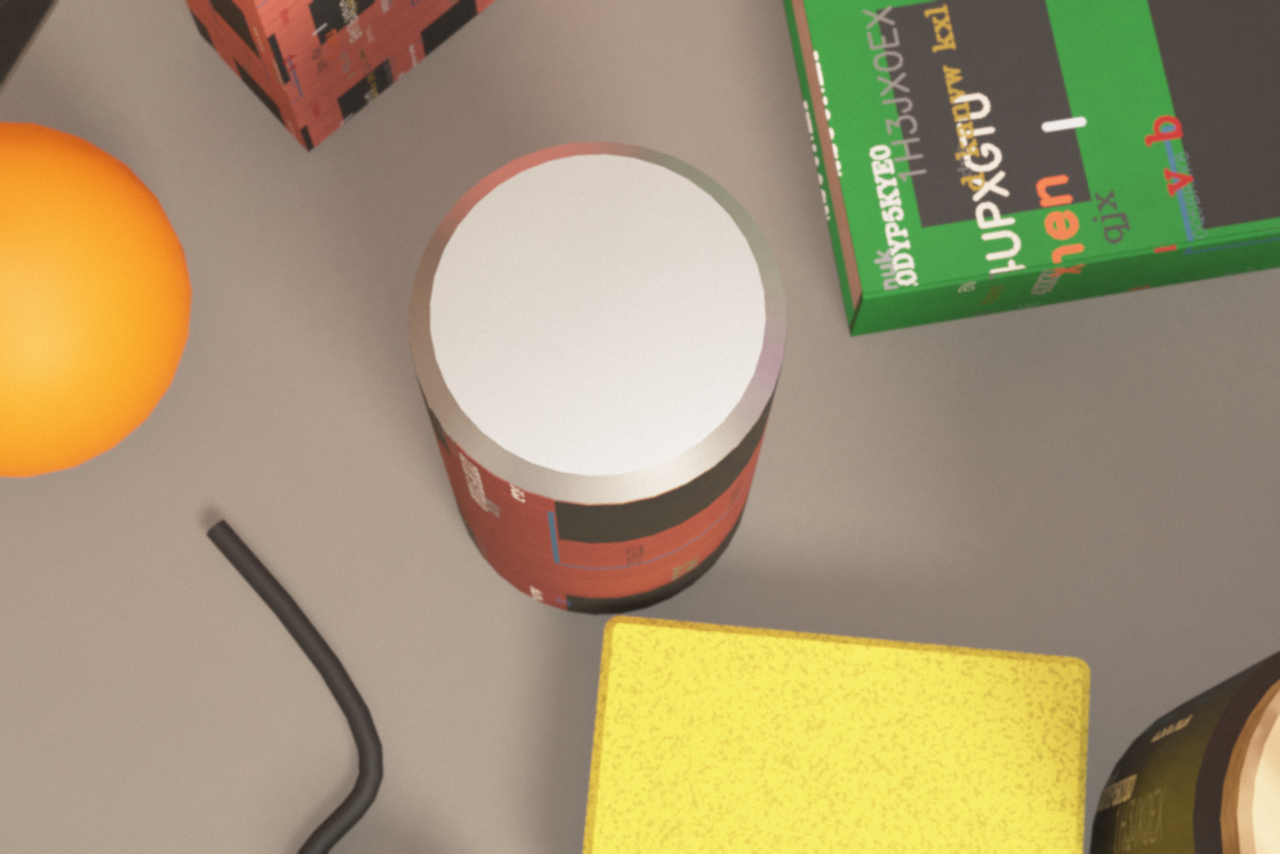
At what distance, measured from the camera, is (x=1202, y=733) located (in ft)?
1.358

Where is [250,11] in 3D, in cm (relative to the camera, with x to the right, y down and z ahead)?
(-7.9, -8.4, 46.3)

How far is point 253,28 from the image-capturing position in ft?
1.556

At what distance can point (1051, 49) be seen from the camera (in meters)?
0.509

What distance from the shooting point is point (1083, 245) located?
498 millimetres

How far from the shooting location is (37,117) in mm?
534

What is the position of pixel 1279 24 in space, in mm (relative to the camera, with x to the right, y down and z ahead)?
(142, -90, 511)

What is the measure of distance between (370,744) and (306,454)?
6.8cm

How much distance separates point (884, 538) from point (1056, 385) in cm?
5.3

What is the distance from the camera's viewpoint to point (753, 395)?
1.294 ft

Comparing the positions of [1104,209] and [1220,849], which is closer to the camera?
[1220,849]

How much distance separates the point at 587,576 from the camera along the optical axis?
45.8cm

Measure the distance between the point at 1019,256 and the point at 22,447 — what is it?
214 millimetres

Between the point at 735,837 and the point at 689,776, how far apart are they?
1.6cm

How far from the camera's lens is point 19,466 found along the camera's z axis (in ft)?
1.556

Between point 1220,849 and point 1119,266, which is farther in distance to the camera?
point 1119,266

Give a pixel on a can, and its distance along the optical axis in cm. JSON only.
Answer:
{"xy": [599, 370], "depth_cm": 39.4}

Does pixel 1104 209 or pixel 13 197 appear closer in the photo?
pixel 13 197
